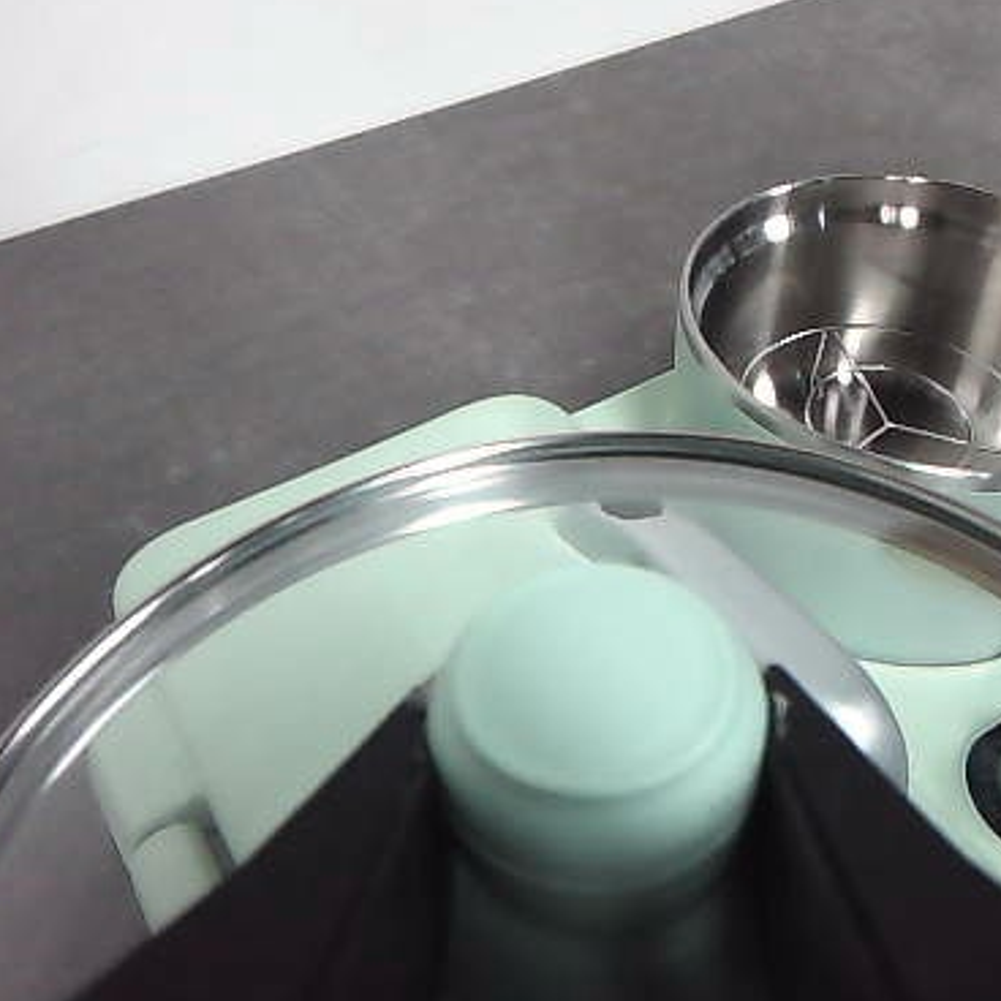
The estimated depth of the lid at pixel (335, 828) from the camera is 9.1 cm.
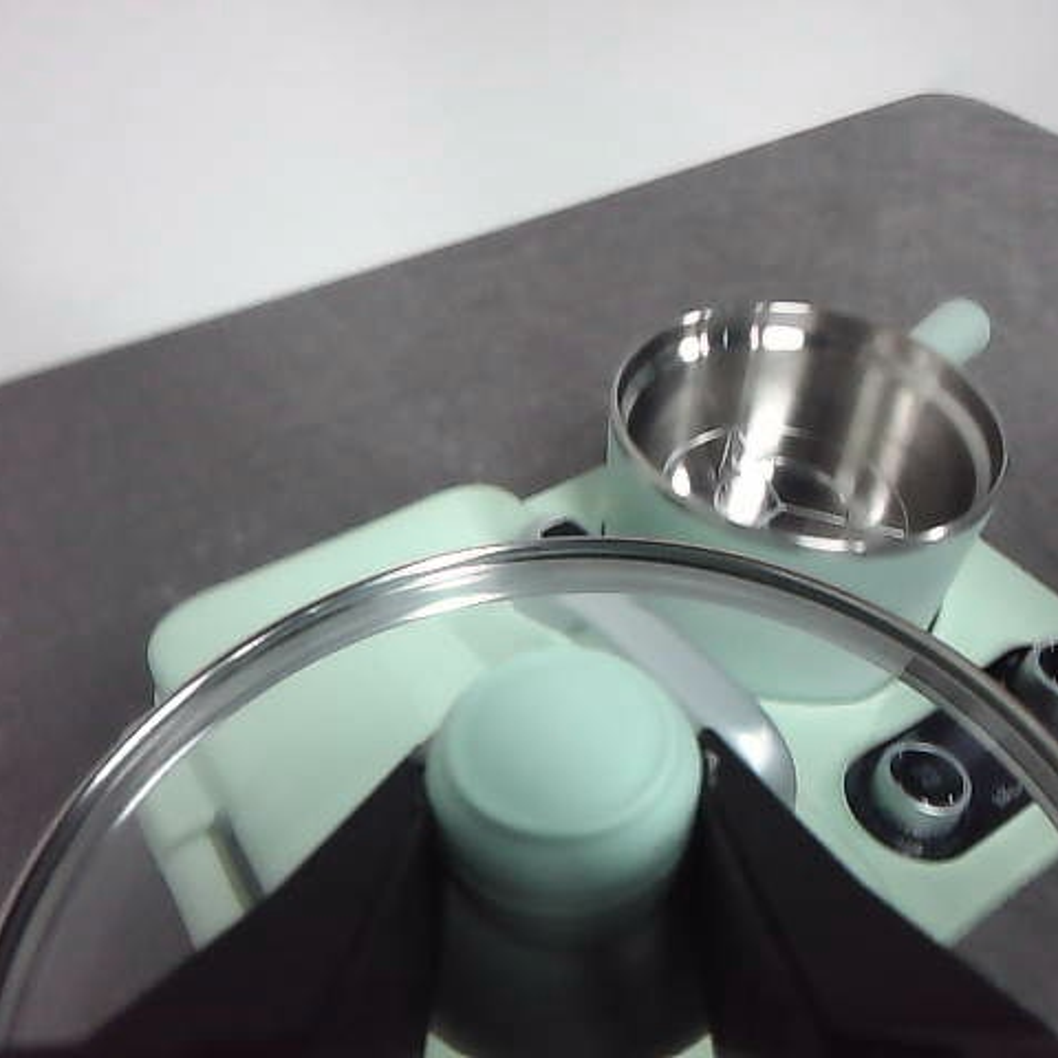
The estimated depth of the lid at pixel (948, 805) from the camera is 35.3 cm.
